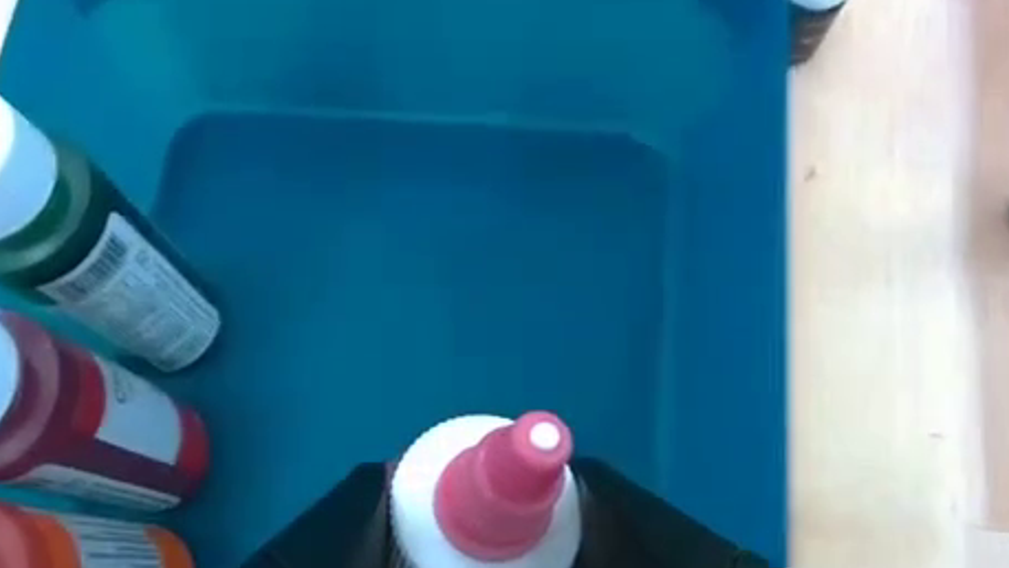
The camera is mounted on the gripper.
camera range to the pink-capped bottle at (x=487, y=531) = 87 millimetres
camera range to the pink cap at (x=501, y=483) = 81 millimetres
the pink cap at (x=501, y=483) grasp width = 13 millimetres
